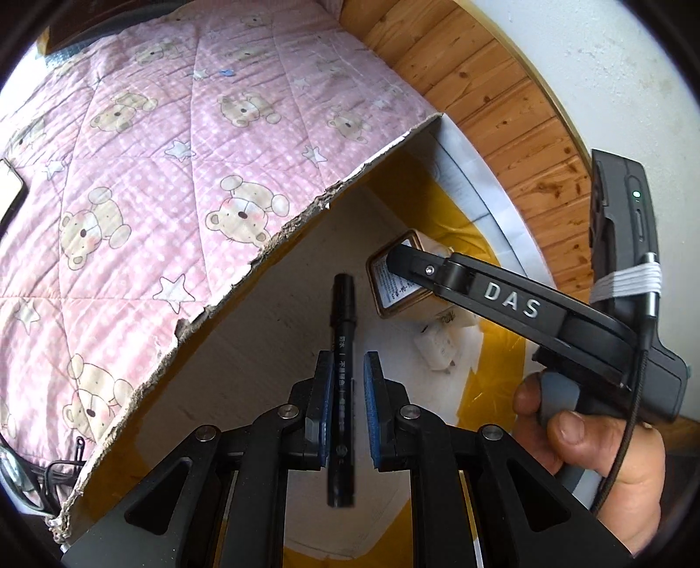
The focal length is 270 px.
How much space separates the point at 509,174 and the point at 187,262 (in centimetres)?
59.2

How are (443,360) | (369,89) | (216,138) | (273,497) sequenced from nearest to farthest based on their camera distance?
1. (273,497)
2. (216,138)
3. (443,360)
4. (369,89)

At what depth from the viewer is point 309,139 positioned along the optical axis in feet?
0.799

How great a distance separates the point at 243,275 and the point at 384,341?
0.607 ft

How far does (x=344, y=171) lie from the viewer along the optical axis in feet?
0.839

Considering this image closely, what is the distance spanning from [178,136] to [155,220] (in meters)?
0.084

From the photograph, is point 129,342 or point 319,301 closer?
point 129,342

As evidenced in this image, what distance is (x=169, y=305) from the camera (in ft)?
0.490

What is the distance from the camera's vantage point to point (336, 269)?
0.221 m

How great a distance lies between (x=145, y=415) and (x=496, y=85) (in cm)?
65.0

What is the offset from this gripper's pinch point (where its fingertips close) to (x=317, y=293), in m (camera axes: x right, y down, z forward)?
(-0.022, -0.032, 0.078)

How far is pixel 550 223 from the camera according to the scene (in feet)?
1.574

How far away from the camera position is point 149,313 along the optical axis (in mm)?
141

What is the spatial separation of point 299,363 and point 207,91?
0.276 metres

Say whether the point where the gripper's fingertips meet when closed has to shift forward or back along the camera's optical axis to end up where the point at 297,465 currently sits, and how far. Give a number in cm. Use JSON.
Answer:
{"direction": "back", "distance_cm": 6.4}

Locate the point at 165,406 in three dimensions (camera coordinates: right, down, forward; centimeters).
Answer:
(-11.5, 7.4, 13.1)

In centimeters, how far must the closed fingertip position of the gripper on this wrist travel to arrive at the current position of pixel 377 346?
9.9

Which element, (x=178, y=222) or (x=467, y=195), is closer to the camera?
(x=178, y=222)

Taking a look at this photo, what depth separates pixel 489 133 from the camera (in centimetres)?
42.1

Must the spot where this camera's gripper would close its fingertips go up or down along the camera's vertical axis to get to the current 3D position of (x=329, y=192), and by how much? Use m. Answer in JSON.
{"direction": "up", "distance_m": 0.065}

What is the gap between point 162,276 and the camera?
0.493 feet

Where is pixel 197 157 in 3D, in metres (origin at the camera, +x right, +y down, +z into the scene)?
(-0.122, -0.109, 0.178)

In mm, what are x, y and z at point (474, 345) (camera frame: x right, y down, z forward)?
(145, 64, 278)

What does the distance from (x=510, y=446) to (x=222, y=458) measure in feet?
0.273

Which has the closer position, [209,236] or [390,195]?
[209,236]

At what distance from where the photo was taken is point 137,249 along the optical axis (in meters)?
0.142

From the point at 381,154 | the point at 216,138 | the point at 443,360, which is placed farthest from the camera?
the point at 443,360
